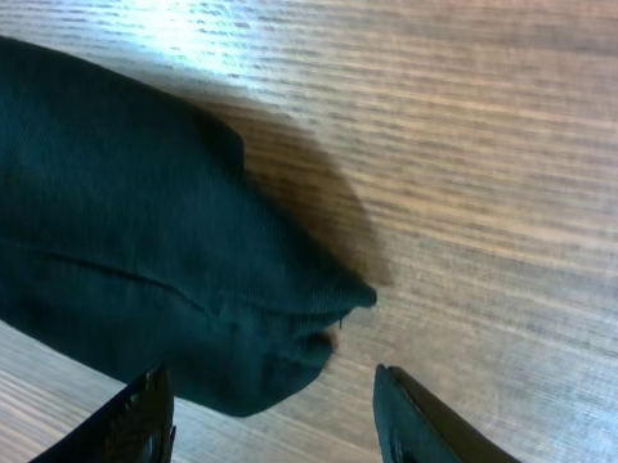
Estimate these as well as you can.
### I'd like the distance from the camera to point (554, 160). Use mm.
The camera is separated from point (554, 160) by 108 mm.

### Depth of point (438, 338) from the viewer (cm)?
Relative to the camera, point (438, 338) sits at a depth of 13.0 cm.

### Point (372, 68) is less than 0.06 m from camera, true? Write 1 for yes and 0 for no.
0

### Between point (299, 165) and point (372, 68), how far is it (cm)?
The Euclidean distance from point (372, 68) to point (299, 165) measures 3.4 cm.

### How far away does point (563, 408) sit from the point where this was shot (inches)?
In this image, the depth of point (563, 408) is roughly 4.9 in.

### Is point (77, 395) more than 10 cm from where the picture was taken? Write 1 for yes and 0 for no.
1

